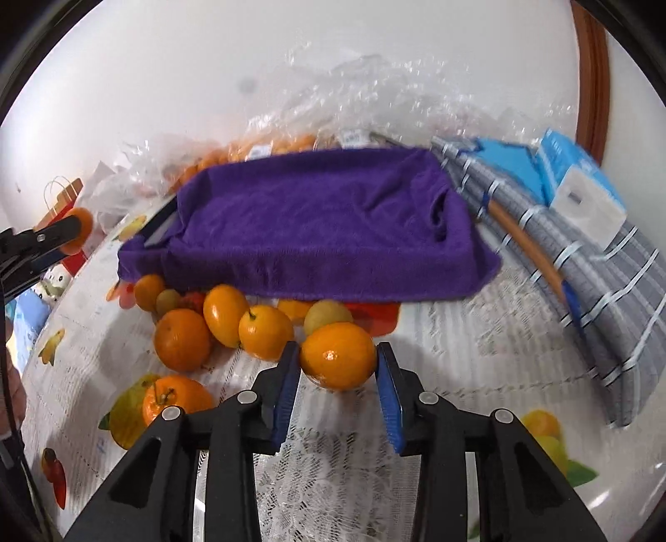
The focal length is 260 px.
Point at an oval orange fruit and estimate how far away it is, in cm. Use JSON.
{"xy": [338, 356], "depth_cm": 10.2}
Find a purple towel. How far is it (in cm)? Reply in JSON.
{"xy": [366, 224], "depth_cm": 21.9}
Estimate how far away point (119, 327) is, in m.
0.179
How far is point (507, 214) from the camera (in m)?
0.168
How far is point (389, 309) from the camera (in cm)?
16.2
